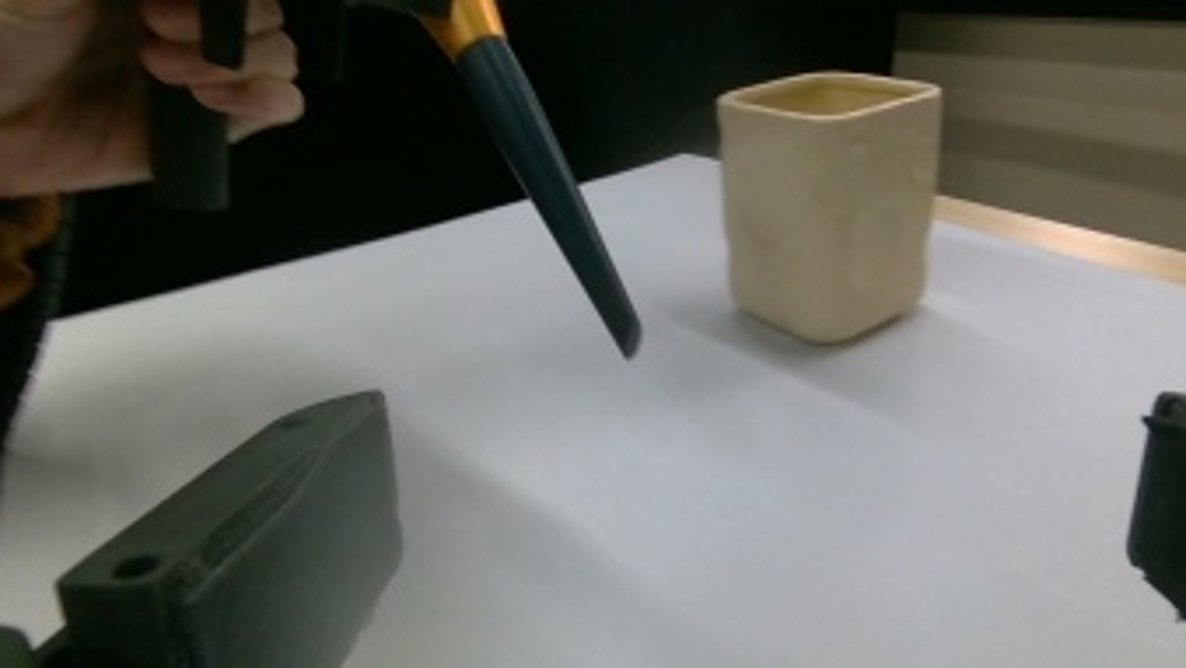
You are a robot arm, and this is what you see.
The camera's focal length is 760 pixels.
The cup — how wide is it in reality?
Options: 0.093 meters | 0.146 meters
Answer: 0.093 meters
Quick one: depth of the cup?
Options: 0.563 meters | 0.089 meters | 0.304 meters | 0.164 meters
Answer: 0.304 meters
